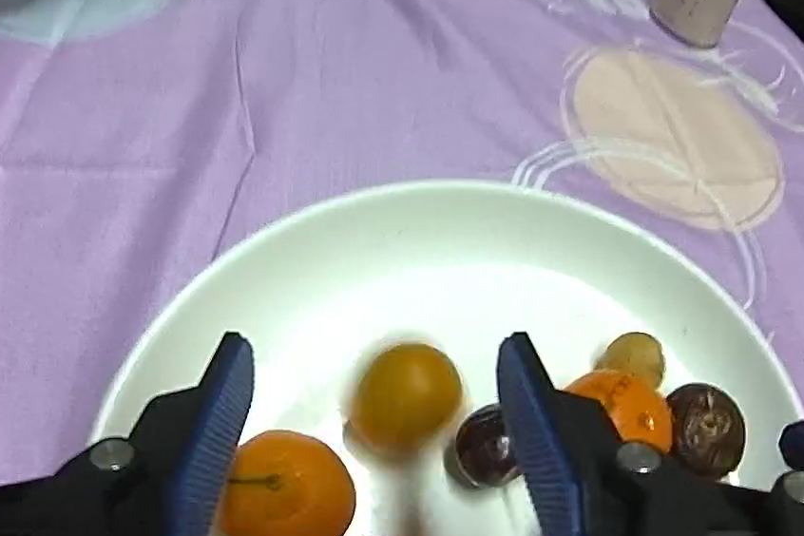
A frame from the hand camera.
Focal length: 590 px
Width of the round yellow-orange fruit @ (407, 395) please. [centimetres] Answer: Approximately 3.0 cm.
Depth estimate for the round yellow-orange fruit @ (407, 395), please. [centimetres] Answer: About 16.3 cm.
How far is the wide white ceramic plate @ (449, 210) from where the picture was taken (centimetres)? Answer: 22.5 cm from the camera.
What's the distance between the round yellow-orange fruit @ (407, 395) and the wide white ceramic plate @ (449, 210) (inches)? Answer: That's roughly 3.3 in.
